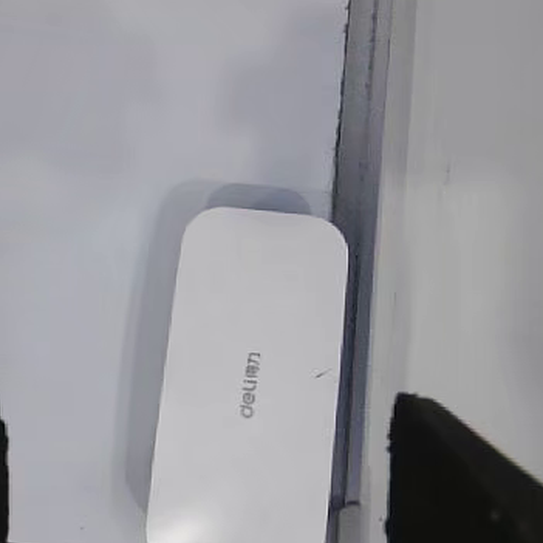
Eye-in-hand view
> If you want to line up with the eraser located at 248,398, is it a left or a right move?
To center on the eraser located at 248,398, the arm must translate right.
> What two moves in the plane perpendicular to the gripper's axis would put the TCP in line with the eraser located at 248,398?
Aligning the claw with the eraser located at 248,398 in the end effector's frame takes 0.021 meters to the right and 0.069 meters down.
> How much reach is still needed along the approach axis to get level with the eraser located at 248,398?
The axial distance from the jaws to the eraser located at 248,398 is 0.122 meters.
